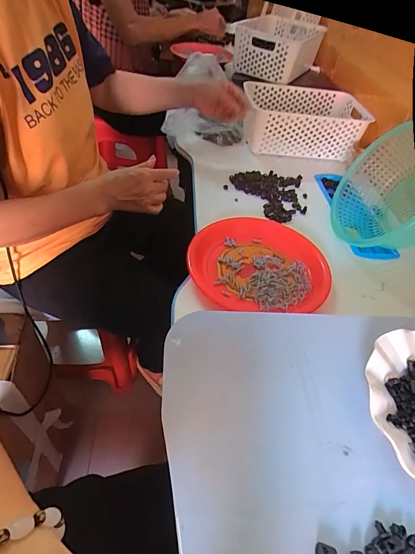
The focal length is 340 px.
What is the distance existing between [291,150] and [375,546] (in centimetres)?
75.8

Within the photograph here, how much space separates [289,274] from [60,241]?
42.7 centimetres

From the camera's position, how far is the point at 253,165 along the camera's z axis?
807 mm

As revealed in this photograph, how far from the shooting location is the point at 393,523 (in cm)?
28.4

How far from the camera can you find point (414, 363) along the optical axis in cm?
37.3

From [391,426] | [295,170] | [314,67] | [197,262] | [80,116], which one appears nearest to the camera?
[391,426]

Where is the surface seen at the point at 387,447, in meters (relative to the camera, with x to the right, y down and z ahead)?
(0.174, 0.165, 0.325)

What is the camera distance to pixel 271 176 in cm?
75.6

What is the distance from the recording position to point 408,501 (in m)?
0.296

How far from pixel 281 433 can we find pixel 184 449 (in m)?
0.095

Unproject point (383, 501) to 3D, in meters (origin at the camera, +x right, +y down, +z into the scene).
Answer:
(0.155, 0.197, 0.296)

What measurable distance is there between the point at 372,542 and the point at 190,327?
246 mm

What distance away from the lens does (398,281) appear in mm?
575

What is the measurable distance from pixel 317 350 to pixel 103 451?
0.777 meters

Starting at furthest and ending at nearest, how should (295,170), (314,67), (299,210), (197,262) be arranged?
(314,67)
(295,170)
(299,210)
(197,262)

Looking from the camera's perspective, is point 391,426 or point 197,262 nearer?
point 391,426

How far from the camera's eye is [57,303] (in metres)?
0.655

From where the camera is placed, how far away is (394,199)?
2.188 ft

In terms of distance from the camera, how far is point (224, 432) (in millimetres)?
320

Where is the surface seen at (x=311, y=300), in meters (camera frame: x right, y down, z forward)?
(0.156, 0.036, 0.506)

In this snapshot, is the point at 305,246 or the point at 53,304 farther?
the point at 53,304

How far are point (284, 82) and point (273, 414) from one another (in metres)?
0.876

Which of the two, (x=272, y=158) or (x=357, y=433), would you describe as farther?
(x=272, y=158)
